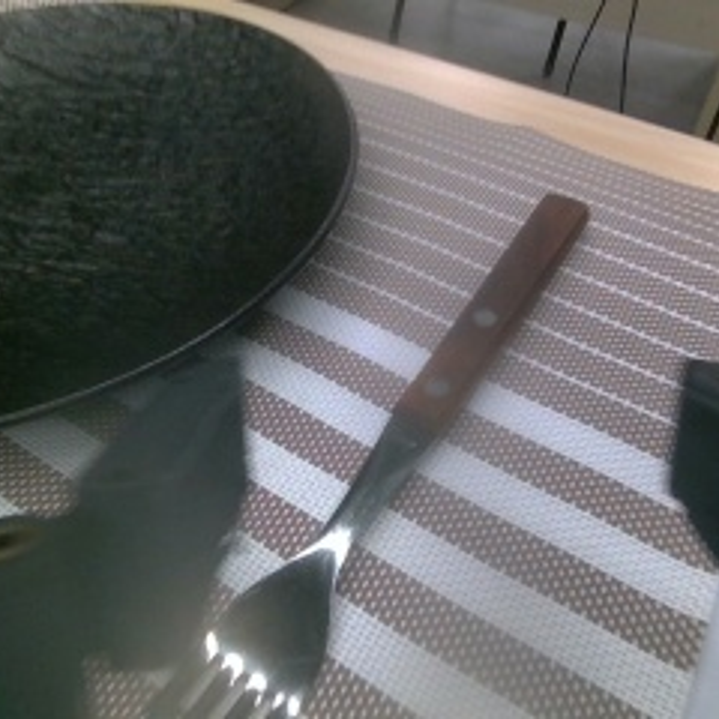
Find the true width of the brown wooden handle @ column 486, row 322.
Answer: 0.6 in
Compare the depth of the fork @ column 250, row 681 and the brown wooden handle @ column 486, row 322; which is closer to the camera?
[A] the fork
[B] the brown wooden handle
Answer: [A] the fork
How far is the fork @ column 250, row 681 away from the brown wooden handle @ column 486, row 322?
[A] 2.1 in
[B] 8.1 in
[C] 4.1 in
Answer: [C] 4.1 in
